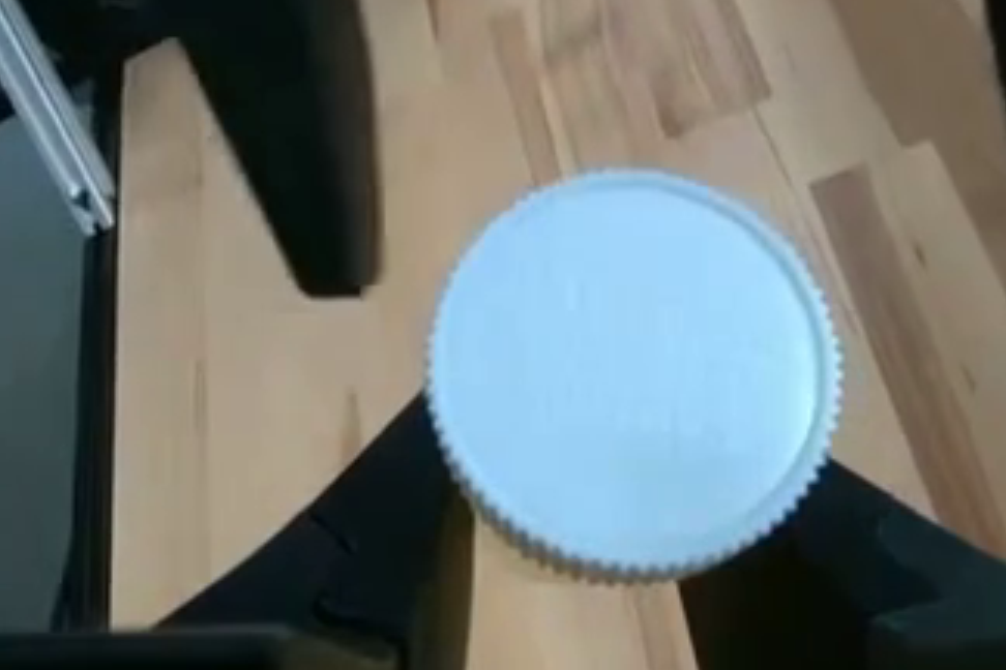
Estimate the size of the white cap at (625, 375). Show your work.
Real span ≈ 2.8 cm
Opposite edges: (430, 375), (839, 375)
Apparent span = 839 − 430 = 409 px
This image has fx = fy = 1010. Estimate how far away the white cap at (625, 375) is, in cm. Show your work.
Distance from the camera = focal length × real span / apparent span = 1010 × 2.8 / 409 = 6.9 cm
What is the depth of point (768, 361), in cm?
6.7
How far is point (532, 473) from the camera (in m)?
0.065
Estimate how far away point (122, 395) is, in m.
0.455
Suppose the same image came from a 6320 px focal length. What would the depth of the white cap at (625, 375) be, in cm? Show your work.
Distance from the camera = focal length × real span / apparent span = 6320 × 2.8 / 409 = 43.3 cm
